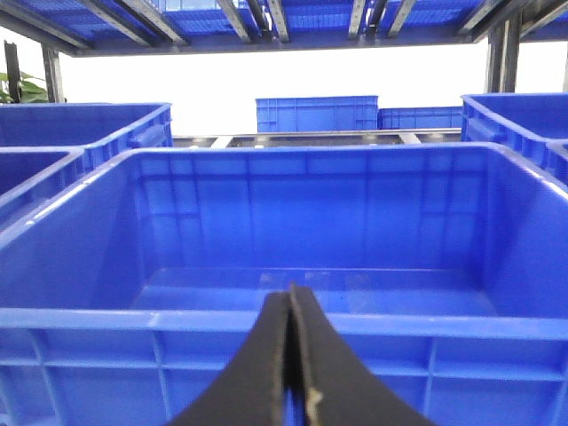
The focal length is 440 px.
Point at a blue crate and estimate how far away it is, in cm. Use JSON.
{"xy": [340, 113], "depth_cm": 154.3}
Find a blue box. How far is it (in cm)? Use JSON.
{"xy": [437, 117], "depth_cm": 184.3}
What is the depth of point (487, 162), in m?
0.482
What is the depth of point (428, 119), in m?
1.846
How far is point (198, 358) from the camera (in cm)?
22.7
